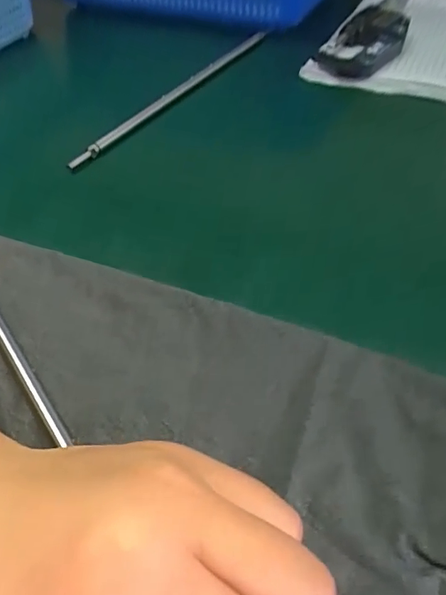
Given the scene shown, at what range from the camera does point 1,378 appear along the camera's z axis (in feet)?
0.63

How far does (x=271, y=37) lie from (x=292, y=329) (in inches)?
13.52

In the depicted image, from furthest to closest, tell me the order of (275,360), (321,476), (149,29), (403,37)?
(149,29)
(403,37)
(275,360)
(321,476)

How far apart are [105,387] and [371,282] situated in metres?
0.57

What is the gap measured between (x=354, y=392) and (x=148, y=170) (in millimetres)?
363

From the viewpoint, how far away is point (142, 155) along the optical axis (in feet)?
1.51

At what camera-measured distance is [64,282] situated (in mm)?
232

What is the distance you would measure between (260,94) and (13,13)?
24.4cm

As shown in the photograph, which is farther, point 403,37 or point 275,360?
point 403,37

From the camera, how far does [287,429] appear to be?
7.02 inches

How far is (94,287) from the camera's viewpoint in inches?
8.92

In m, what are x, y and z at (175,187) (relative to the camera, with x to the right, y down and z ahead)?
(-0.053, -0.120, 0.515)

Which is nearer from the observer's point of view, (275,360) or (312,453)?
(312,453)

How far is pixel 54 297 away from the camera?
8.87 inches

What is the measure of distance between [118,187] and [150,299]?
1.033 feet

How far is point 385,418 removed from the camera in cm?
18.1

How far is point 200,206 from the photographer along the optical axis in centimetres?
55.4

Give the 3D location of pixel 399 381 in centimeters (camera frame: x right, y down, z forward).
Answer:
(7.2, 3.4, 19.1)

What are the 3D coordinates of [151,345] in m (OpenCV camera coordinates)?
(-0.032, 0.022, 0.207)

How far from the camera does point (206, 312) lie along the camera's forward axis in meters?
0.21

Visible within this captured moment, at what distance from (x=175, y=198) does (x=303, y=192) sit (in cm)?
15.5

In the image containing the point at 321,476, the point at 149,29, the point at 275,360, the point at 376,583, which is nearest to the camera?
the point at 376,583

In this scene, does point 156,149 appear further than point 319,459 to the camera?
Yes
